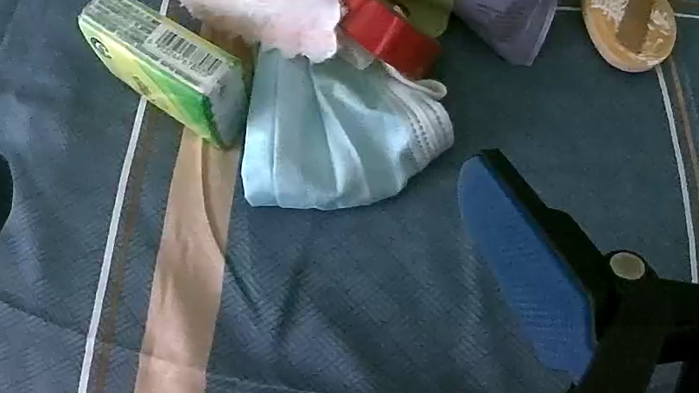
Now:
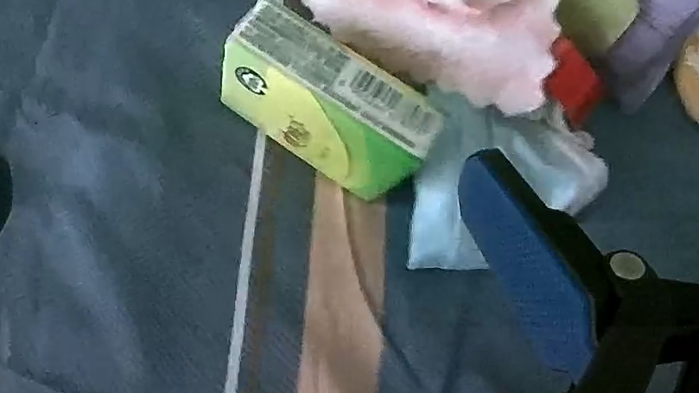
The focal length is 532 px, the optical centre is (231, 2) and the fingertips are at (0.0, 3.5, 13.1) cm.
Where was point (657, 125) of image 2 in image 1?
[560, 75]
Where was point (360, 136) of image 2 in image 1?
[166, 82]
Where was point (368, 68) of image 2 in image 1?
[174, 29]
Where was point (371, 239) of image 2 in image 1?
[223, 181]
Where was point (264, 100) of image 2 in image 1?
[113, 62]
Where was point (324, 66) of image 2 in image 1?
[139, 30]
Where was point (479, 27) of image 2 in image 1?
out of view
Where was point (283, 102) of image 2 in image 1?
[121, 62]
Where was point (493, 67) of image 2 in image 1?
[289, 21]
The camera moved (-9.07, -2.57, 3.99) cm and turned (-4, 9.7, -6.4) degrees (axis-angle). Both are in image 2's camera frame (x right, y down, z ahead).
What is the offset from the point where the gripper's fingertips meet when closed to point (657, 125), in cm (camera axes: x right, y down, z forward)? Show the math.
In image 1: (560, 75)
Lens distortion: too large to triangulate
Estimated depth ≈ 18.2 cm
Right of the camera ≈ 19.6 cm
Down from the camera ≈ 5.7 cm
From the fingertips = (right, down, depth) − fingertips = (19.6, 5.7, 18.2) − (0.0, 3.5, 13.1) = (19.6, 2.2, 5.1) cm
Between the fingers? no
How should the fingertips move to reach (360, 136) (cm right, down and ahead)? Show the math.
In image 1: (166, 82)
Lens distortion: small
Without the rotation = (166, 82) rotated by (4, -9.7, 6.4) degrees = (66, 34)
Disparity in x = 66 − 360 = -294 px
Pixels from centre = 66 − 231 = -165 px
Depth = (focal length × move right − pixels from centre × move ahead) / disparity = (532 × (-9.07) − (-165) × 3.99) / (-294) = (-4825.24 − (-658.35)) / (-294) = -4166.89 / (-294) = 14.2 cm
Right of the camera ≈ 3.6 cm
Down from the camera ≈ 3.8 cm
From the fingertips = (right, down, depth) − fingertips = (3.6, 3.8, 14.2) − (0.0, 3.5, 13.1) = (3.6, 0.3, 1.1) cm
Between the fingers? maybe
